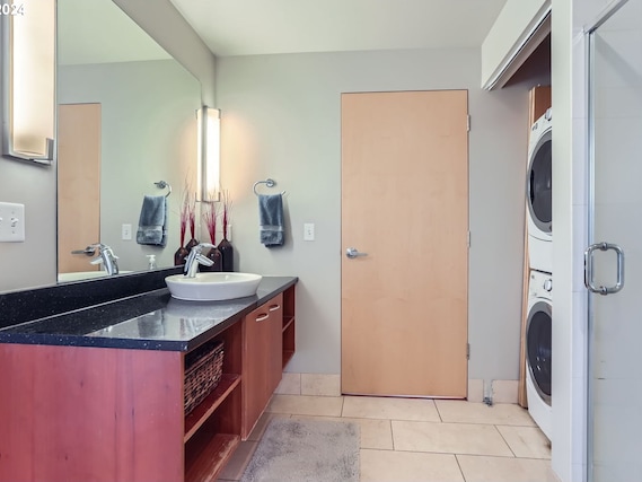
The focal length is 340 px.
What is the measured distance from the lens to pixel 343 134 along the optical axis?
89.5 inches

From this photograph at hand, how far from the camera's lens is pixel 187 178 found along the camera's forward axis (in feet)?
6.94

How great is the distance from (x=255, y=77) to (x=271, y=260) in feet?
4.11

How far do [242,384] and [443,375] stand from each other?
144 cm

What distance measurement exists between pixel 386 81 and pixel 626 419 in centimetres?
217

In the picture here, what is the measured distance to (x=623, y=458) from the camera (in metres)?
1.35

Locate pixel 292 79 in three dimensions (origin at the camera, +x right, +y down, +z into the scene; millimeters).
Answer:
(-187, -1092, 2314)

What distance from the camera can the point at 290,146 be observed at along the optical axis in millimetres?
2318

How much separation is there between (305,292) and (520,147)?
169cm

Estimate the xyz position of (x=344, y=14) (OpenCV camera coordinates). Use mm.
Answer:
(135, -1263, 1890)

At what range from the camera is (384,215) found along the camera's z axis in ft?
7.36

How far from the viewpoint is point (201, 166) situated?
227 centimetres

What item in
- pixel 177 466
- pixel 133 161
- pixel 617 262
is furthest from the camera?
pixel 133 161

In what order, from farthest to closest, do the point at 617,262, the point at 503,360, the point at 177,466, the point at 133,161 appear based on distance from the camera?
the point at 503,360 > the point at 133,161 > the point at 617,262 > the point at 177,466

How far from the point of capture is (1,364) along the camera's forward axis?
99 cm

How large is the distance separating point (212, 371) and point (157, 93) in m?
1.43

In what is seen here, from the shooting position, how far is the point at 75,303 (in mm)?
1255

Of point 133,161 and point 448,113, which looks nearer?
point 133,161

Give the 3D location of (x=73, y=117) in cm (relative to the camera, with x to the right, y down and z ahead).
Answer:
(-91, -45, 130)

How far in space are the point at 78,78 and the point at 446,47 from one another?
2.04 m

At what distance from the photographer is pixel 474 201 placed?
85.5 inches

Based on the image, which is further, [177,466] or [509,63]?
[509,63]

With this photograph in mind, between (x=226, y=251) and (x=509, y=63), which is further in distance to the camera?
(x=226, y=251)
